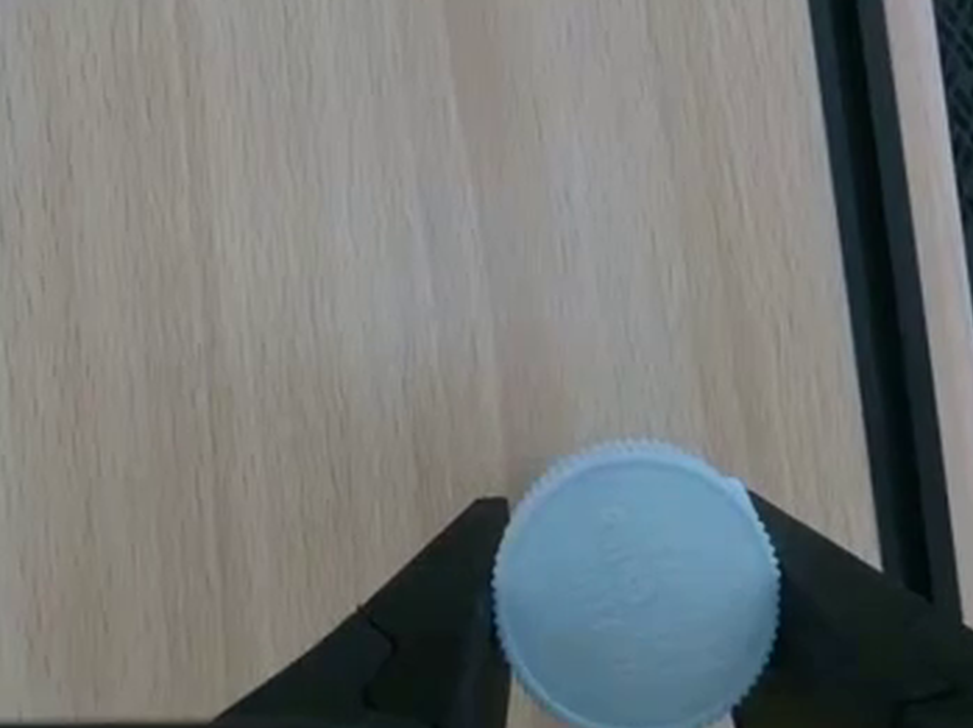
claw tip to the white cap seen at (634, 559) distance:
3 cm
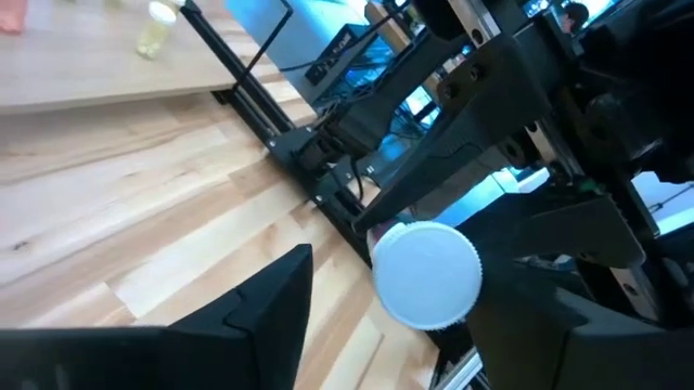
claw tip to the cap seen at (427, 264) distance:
3 cm
